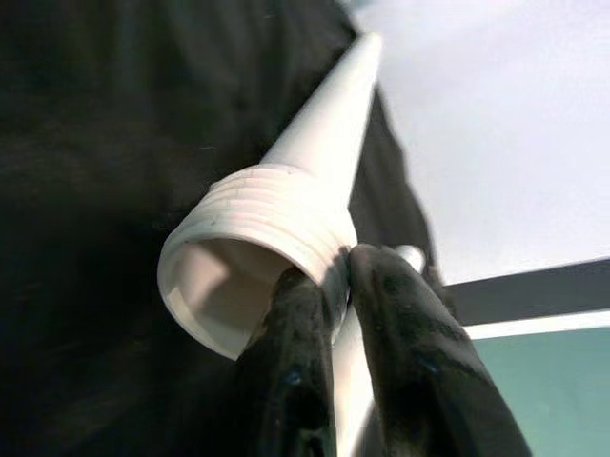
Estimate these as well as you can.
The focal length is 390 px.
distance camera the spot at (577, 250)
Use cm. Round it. about 45cm
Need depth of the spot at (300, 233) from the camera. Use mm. about 89mm
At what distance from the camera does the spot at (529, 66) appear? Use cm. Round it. about 41cm
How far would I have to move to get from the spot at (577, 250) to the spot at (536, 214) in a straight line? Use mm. about 63mm
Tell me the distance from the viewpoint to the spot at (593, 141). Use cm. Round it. about 41cm
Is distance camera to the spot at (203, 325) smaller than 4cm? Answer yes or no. no
